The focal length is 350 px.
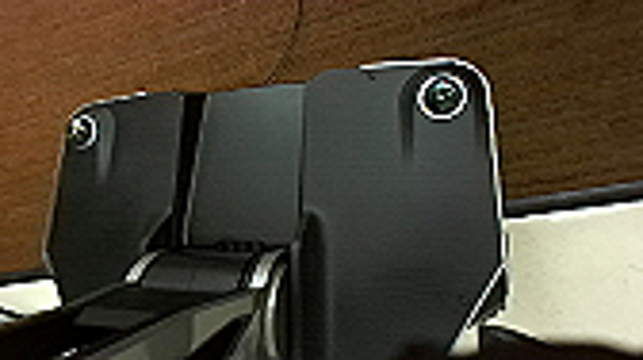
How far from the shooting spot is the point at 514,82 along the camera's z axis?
645mm

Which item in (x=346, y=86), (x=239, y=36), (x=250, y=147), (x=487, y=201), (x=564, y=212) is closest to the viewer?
(x=487, y=201)

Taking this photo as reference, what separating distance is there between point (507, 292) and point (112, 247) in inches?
20.90

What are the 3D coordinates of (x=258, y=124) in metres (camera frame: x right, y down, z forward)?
(-0.095, -0.085, 0.527)

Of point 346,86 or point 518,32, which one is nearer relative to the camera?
point 346,86

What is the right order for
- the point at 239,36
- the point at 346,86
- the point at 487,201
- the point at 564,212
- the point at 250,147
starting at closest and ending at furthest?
the point at 487,201 < the point at 346,86 < the point at 250,147 < the point at 564,212 < the point at 239,36

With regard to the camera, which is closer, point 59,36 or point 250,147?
point 250,147

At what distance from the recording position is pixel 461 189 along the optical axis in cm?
40.7

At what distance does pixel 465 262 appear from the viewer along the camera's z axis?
393 millimetres

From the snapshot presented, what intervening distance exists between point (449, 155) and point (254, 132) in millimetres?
281

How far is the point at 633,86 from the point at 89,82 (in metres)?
1.164

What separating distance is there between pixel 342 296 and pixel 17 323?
0.954 ft

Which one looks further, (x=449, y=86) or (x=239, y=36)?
(x=239, y=36)

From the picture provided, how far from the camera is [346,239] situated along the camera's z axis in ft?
1.374

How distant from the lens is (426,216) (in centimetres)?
40.9

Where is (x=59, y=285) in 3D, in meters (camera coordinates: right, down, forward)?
(-0.389, 0.157, 0.514)

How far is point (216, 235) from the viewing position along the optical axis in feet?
1.642

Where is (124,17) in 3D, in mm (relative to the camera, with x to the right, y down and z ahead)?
(-497, -413, 875)

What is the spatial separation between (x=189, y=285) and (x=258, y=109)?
0.284 m

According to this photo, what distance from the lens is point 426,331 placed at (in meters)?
0.386

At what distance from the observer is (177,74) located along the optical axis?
2.716ft

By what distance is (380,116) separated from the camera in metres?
0.439

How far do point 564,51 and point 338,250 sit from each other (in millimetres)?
573
